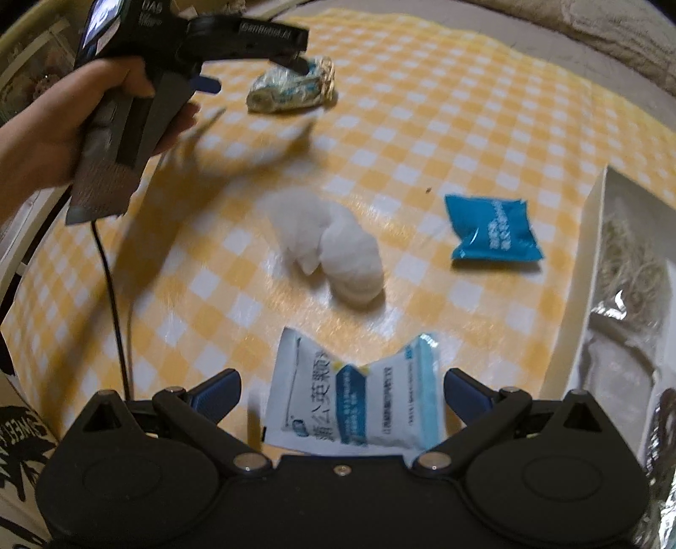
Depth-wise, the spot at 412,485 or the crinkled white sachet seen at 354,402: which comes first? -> The spot at 412,485.
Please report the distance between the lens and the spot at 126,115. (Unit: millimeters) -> 136 mm.
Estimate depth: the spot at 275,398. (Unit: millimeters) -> 167 mm.
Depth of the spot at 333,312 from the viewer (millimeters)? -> 194 mm.
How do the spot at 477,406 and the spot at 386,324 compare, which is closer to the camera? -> The spot at 477,406.
